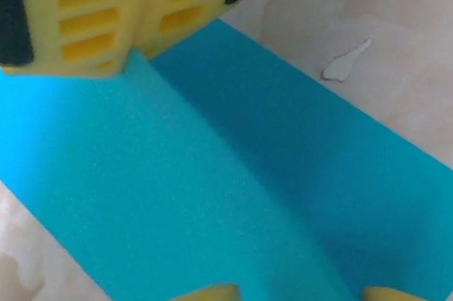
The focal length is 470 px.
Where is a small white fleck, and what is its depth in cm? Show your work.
Position in the image: (337, 70)
Edges: (330, 79), (366, 39)
Size in pixels = √((366 − 330)² + (79 − 39)²) = 54 px
Actual size ≈ 1.5 cm
Distance = focal length × actual size ÷ size in pixels = 470 × 1.5 ÷ 54 = 13.1 cm
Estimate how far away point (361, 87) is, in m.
0.127
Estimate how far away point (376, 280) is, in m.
0.121
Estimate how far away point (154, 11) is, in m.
0.086
